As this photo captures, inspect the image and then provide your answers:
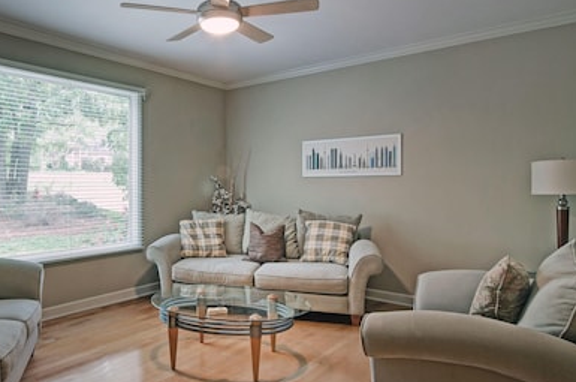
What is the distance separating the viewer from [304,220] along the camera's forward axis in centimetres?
480

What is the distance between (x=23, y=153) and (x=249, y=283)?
2378 millimetres

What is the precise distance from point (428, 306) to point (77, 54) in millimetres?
3780

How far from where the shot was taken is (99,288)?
4316 millimetres

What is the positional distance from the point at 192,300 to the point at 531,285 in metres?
2.11

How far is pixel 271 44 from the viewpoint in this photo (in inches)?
173

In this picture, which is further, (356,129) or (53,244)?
(356,129)

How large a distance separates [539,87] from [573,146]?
1.86 feet

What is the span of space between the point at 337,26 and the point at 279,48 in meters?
0.77

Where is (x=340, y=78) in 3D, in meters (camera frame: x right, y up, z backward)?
(0.56, 1.27, -5.14)

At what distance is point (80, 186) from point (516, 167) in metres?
4.08

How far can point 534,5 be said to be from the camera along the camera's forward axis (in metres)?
3.75

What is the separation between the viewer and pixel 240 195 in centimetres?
582

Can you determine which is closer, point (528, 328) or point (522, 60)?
point (528, 328)

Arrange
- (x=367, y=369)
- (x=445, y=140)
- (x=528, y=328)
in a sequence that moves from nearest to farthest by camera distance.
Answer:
(x=528, y=328)
(x=367, y=369)
(x=445, y=140)

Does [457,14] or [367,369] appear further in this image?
[457,14]

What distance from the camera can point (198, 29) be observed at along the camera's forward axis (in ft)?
9.88

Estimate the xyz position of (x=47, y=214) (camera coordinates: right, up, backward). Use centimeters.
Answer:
(-226, -22, -390)

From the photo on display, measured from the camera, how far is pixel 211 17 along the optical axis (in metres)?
2.79

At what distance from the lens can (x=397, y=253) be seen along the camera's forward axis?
189 inches

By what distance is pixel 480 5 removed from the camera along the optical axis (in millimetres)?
3690

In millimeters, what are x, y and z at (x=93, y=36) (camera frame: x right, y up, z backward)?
(-1835, 1452, -3945)

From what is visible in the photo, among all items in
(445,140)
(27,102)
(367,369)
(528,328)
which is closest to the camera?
(528,328)
